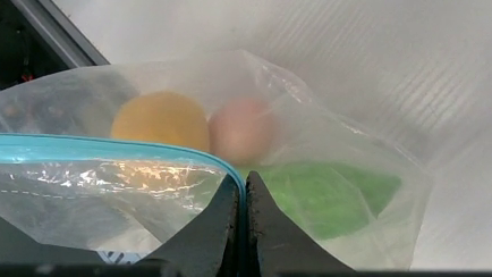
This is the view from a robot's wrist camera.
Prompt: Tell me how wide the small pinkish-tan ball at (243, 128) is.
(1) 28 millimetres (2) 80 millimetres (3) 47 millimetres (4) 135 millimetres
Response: (3)

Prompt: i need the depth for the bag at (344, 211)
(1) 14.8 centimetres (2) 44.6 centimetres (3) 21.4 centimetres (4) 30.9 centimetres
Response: (4)

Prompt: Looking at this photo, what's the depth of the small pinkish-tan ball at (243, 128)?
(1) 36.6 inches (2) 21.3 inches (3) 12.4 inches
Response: (3)

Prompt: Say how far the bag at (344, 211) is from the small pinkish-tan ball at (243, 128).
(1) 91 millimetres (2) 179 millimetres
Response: (1)

